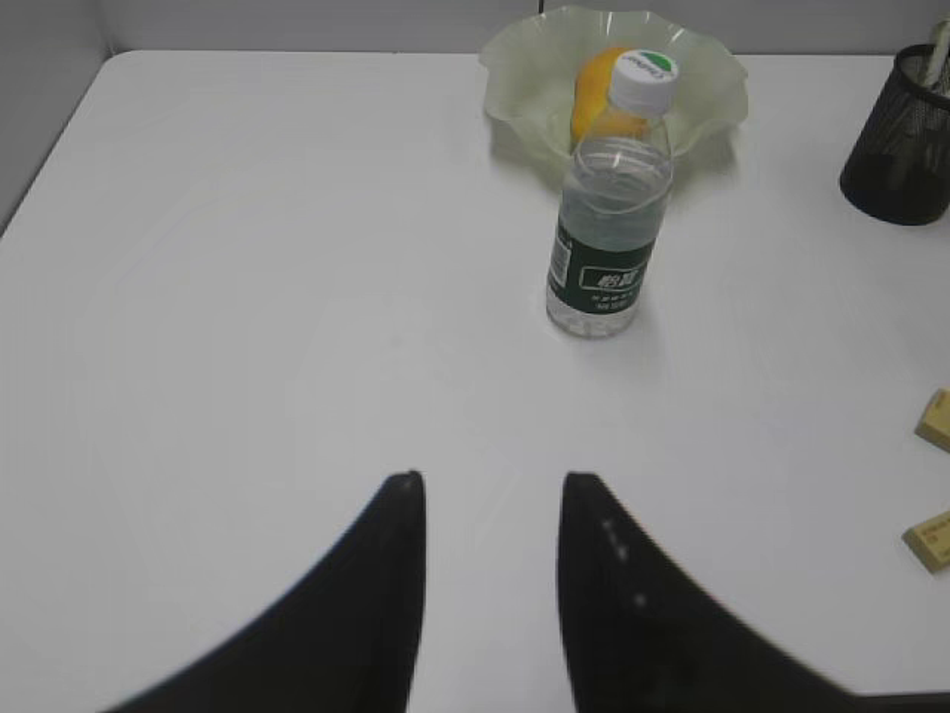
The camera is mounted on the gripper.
Q: Assuming x increases rightward, does the bottle at column 618, row 181 have a smaller x-coordinate than the image's centre pixel?
A: no
Q: If I nudge the bottle at column 618, row 181 horizontally to decrease its separation from the gripper, does it move right or left?
A: left
